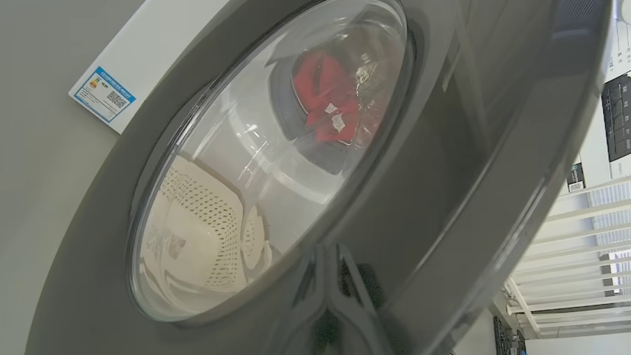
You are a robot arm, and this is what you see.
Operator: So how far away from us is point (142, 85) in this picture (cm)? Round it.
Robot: 55 cm.
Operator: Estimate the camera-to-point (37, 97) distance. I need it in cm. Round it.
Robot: 57 cm.
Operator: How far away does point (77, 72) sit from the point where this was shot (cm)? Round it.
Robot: 62 cm.
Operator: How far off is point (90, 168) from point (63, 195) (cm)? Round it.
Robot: 7 cm.
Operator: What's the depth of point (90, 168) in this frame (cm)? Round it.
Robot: 60 cm.
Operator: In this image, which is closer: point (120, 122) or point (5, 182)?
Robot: Point (5, 182).
